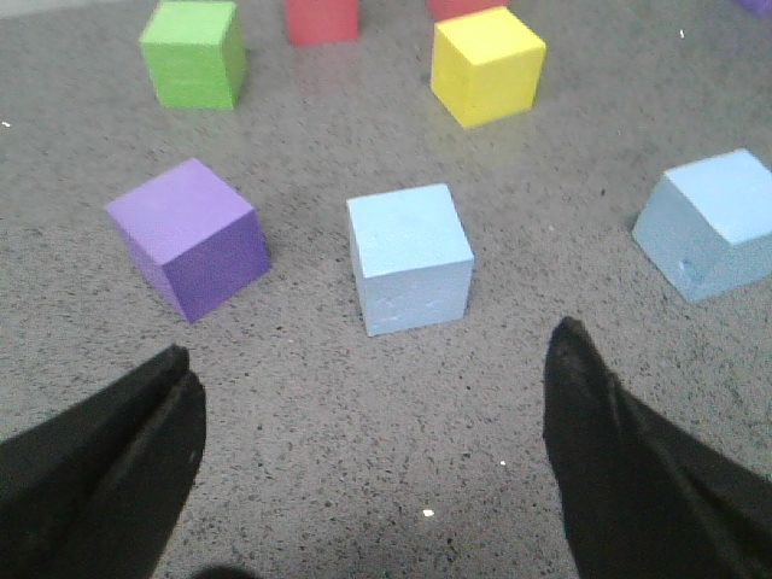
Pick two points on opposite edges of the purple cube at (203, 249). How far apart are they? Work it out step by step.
Actual size ≈ 8.0 cm
Edges: (156, 178), (233, 293)
Size in pixels = √((233 − 156)² + (293 − 178)²) = 138 px
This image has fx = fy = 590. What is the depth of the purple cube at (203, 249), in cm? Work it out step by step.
Distance = focal length × actual size ÷ size in pixels = 590 × 8.0 ÷ 138 = 34.2 cm
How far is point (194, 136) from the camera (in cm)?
45.8
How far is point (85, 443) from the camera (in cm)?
7.4
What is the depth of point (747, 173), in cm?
34.6
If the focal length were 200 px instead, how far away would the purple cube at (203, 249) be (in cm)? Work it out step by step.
Distance = focal length × actual size ÷ size in pixels = 200 × 8.0 ÷ 138 = 11.6 cm
